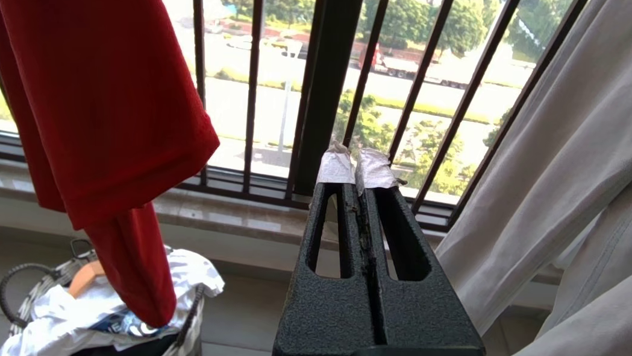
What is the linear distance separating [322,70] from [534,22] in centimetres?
47.2

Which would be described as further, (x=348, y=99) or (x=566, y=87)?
(x=348, y=99)

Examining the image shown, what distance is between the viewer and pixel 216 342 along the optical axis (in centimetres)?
114.6

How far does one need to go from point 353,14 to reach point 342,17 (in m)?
0.025

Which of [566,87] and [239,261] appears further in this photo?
[239,261]

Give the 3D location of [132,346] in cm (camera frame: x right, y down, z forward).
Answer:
(-37.8, 34.5, 80.6)

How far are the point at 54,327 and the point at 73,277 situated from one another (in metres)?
0.127

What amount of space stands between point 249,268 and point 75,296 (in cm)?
50.7

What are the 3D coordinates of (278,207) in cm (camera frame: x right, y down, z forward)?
(-11.7, 9.1, 118.7)

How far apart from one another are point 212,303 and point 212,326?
0.234 ft

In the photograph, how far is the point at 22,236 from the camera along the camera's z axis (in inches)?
50.60

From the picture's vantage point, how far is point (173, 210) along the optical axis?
3.677ft

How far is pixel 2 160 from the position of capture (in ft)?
4.037

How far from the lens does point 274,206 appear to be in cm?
118.8

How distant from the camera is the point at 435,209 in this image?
3.870 feet

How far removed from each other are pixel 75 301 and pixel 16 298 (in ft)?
1.597

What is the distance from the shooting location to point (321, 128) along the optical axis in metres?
1.010

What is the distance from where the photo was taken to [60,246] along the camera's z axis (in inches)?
50.95

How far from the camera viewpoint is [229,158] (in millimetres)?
1173

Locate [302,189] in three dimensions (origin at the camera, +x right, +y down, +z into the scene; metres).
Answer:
(-0.043, 0.033, 1.156)
